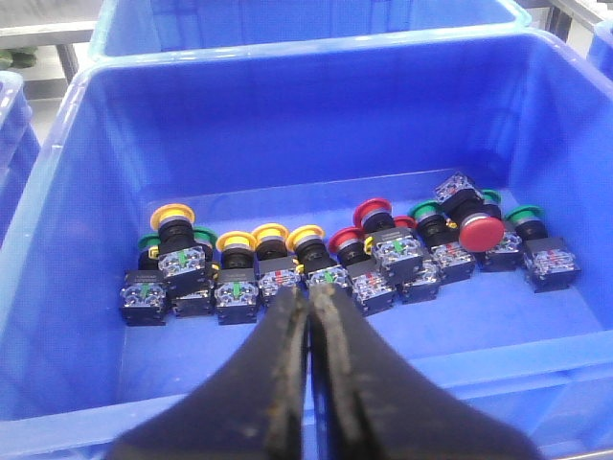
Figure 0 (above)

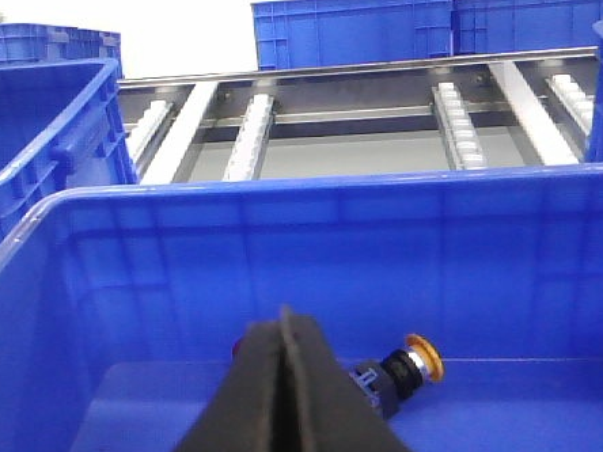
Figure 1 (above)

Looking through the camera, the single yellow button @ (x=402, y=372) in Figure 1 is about 19.0 inches away.
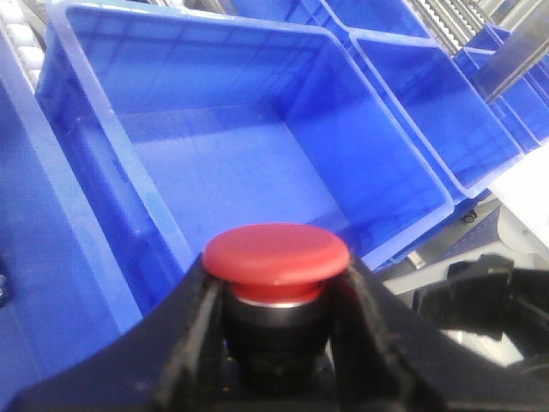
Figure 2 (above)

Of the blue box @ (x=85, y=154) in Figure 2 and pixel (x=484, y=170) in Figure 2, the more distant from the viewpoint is pixel (x=484, y=170) in Figure 2.
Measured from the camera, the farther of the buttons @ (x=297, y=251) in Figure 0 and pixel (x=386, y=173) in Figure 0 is pixel (x=386, y=173) in Figure 0.
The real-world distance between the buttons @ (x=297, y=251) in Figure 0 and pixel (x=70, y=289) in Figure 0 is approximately 7.5 inches.
